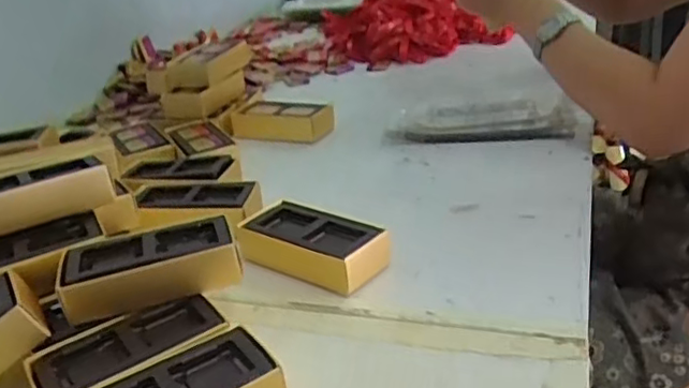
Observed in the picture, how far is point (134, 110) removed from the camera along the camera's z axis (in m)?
0.99

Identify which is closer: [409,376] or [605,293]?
[409,376]

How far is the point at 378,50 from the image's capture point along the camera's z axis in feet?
3.85

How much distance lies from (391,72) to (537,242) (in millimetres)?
566

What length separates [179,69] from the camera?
0.84 meters

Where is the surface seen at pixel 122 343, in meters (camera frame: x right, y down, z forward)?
(-0.139, 0.094, 0.423)

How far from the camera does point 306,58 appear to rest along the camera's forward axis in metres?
1.14

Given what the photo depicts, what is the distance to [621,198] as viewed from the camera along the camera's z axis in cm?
95.6

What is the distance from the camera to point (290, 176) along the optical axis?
715 millimetres

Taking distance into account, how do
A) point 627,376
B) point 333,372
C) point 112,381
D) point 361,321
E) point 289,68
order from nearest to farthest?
point 112,381 < point 333,372 < point 361,321 < point 627,376 < point 289,68

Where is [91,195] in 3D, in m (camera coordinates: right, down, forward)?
(-0.194, 0.001, 0.517)

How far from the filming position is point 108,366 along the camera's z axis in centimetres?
40.8

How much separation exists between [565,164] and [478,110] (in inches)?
5.32

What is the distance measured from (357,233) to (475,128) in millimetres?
276

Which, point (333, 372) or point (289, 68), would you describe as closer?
point (333, 372)

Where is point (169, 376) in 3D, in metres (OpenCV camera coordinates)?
(-0.101, 0.106, 0.389)

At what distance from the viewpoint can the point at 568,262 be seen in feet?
1.69

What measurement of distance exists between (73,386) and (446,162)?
1.389 ft

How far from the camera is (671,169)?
2.569 feet

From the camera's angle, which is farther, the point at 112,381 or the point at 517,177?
the point at 517,177

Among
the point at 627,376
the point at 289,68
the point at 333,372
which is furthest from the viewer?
the point at 289,68

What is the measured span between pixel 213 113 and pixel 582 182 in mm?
455

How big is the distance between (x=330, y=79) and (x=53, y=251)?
64.1cm
